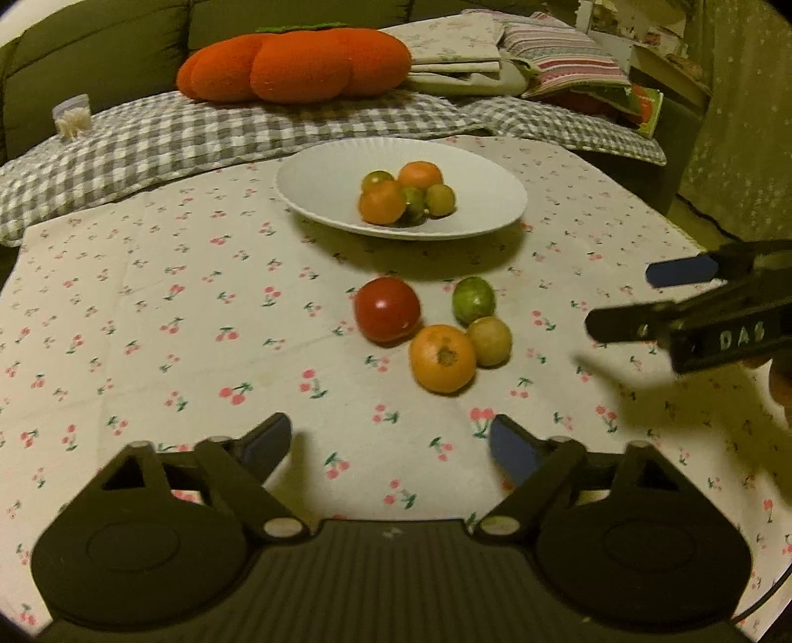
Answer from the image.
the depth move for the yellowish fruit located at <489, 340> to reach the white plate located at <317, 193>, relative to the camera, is farther
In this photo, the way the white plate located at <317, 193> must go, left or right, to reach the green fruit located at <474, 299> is right.
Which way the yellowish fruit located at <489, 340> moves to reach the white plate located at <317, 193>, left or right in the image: left.
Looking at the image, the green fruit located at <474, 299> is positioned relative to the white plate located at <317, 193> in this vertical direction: down.
